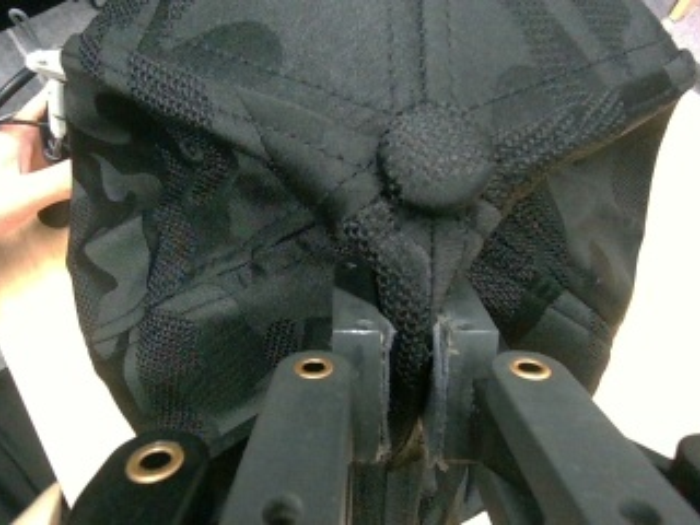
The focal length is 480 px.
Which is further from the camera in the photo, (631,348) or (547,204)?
(631,348)

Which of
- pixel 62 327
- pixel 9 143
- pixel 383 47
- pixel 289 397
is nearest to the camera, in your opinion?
pixel 289 397

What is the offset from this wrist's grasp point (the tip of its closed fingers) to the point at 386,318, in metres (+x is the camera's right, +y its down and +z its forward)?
(-0.003, 0.003, -0.031)

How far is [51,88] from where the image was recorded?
0.979 ft

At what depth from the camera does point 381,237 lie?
3.17 inches

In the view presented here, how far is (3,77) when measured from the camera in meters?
1.288

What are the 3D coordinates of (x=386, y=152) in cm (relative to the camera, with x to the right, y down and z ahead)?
(0.6, -1.8, 7.9)

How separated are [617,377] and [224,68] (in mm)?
342

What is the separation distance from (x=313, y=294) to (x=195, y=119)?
39mm

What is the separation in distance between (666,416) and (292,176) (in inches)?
13.62

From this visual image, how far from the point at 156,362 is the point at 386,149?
0.204 ft

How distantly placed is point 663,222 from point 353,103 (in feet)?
1.282

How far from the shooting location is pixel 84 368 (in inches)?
13.62

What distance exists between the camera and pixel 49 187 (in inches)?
11.87

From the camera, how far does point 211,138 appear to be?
8.6cm

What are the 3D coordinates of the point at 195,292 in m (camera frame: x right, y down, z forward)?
(-0.031, 0.006, 0.096)

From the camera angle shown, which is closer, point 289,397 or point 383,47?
point 289,397

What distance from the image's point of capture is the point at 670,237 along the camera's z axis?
0.375 m

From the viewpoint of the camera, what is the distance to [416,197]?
0.257 feet

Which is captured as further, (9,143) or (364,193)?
(9,143)

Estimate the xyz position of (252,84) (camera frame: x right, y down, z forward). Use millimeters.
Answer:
(-17, -32, 84)

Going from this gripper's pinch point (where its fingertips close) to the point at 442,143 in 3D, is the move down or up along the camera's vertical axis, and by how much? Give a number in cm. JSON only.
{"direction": "up", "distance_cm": 2.6}

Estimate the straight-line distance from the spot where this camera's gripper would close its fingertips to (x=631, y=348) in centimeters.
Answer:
30.2

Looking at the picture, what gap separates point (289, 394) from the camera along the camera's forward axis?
0.211 ft

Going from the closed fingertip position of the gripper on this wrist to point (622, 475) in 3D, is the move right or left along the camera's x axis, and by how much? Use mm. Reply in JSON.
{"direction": "right", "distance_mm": 20}

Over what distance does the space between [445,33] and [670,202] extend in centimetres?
39.2

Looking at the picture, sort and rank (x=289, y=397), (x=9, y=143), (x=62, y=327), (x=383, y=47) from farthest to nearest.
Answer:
(x=62, y=327), (x=9, y=143), (x=383, y=47), (x=289, y=397)
